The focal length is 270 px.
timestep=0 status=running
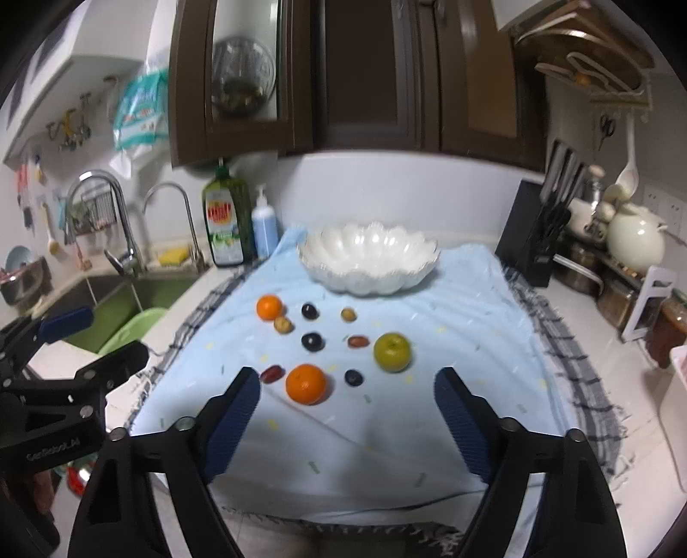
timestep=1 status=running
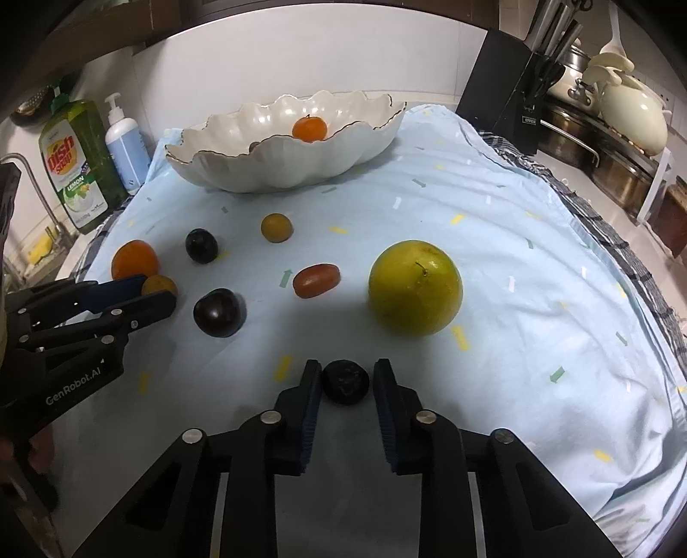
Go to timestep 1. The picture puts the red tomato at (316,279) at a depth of 0.155m.
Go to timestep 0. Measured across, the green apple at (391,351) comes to 0.047m.
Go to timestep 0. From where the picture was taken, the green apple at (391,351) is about 0.300m away.
